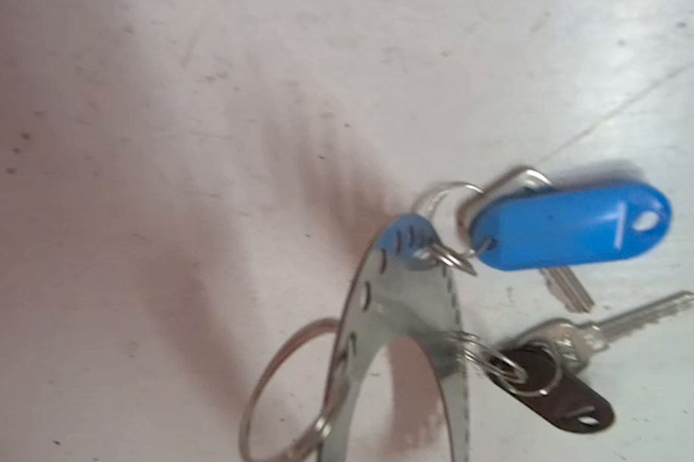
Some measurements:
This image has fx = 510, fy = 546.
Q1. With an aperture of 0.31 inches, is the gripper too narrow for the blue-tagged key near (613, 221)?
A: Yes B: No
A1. A: Yes

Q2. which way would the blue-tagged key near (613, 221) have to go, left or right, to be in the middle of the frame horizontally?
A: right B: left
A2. B: left

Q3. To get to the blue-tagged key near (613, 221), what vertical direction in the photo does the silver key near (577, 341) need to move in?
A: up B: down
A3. A: up

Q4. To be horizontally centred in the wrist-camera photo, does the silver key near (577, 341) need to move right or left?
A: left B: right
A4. A: left

